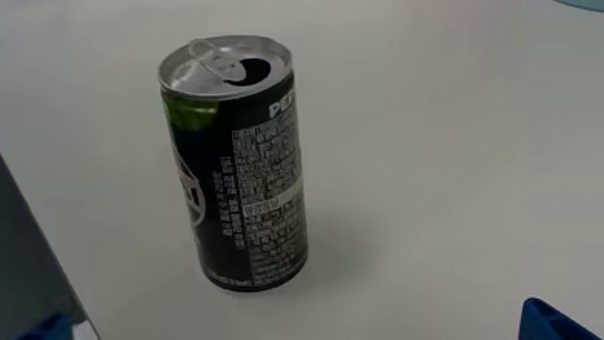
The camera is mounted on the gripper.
Seen from the camera, the can seen at (235, 170) lies at a depth of 0.231 meters.
The real-world width of the can seen at (235, 170) is close to 0.050 meters.
Judging from the image, the can seen at (235, 170) is about 0.112 meters long.
